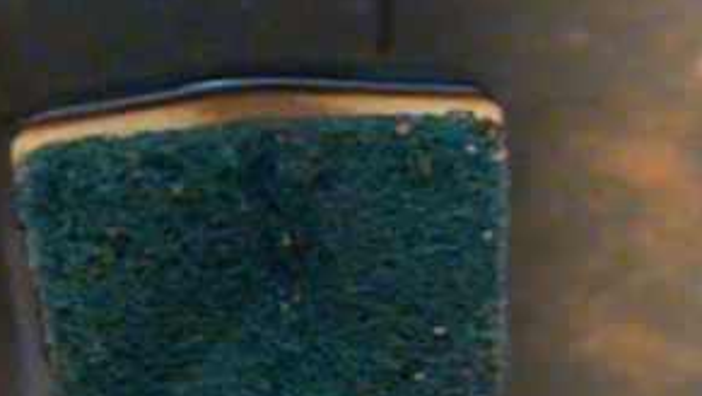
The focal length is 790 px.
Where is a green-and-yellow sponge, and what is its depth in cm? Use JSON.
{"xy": [268, 365], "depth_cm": 7.9}
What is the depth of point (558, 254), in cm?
10.7
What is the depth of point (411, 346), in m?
0.079
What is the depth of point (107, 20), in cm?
10.0
